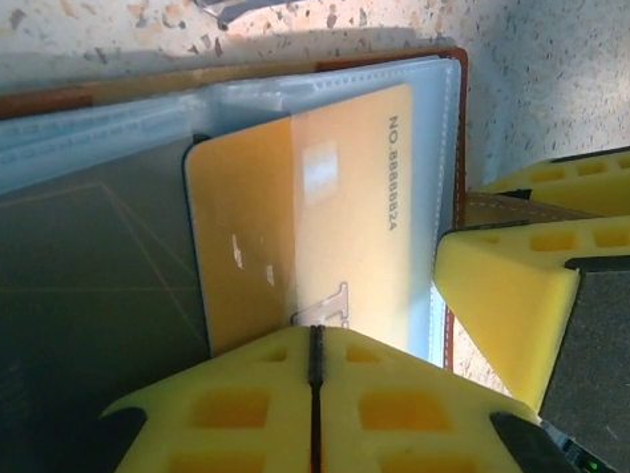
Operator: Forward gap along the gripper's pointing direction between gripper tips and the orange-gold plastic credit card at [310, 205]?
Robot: 0.4 inches
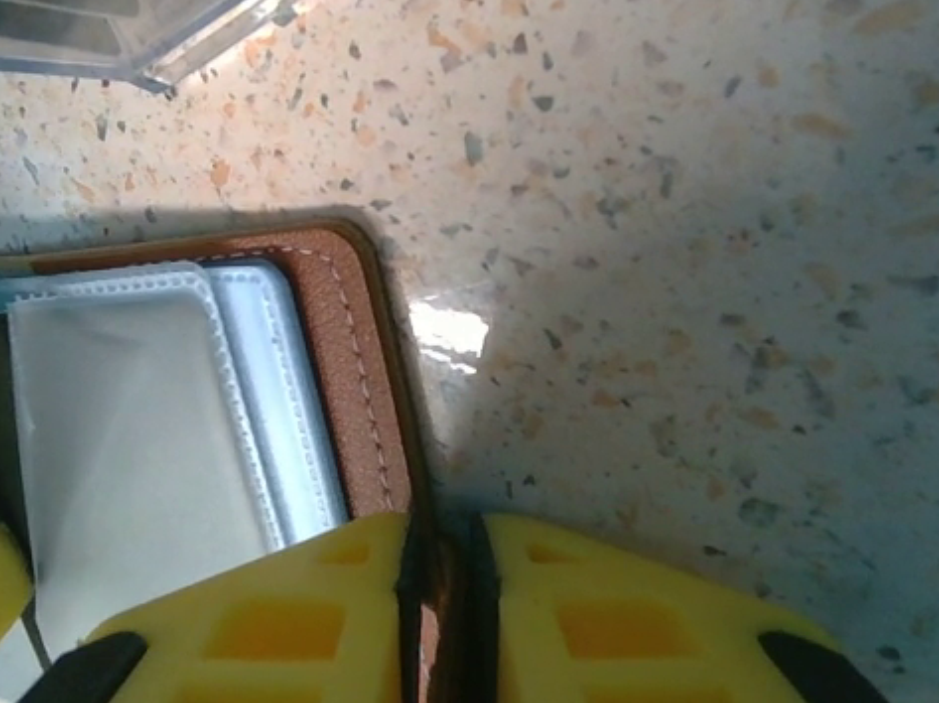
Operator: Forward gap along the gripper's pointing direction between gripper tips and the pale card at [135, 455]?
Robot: 0.7 inches
